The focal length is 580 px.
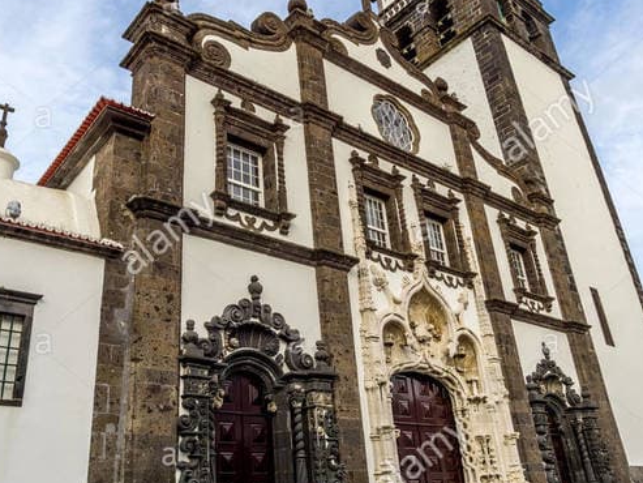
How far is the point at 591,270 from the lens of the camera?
23.0 meters

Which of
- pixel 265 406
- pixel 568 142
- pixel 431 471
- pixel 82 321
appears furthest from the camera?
pixel 568 142

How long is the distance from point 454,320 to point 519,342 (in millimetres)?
3076

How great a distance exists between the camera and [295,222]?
13.4m

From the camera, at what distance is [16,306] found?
8926 mm

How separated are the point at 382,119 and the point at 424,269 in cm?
517

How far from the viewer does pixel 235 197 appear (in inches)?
504

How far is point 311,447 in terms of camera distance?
35.9 feet

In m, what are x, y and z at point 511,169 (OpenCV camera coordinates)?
(7.21, -2.72, 22.83)

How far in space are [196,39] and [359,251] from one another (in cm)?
632

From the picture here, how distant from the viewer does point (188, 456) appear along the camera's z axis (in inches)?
369

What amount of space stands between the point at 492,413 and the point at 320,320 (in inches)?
229

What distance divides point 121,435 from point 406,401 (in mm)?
7321

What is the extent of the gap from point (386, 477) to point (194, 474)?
429 centimetres

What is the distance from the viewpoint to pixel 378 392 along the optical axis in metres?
12.6

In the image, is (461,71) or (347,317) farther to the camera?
(461,71)

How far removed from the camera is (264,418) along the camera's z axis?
11.2 m

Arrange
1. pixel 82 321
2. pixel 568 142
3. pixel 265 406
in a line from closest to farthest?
pixel 82 321 → pixel 265 406 → pixel 568 142

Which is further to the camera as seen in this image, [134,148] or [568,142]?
[568,142]

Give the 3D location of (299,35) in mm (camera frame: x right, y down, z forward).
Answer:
(-645, -5596, 16121)

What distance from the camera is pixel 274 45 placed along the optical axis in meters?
15.4

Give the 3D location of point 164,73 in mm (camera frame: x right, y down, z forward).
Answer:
(-3367, -3569, 12333)

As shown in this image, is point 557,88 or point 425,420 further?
point 557,88
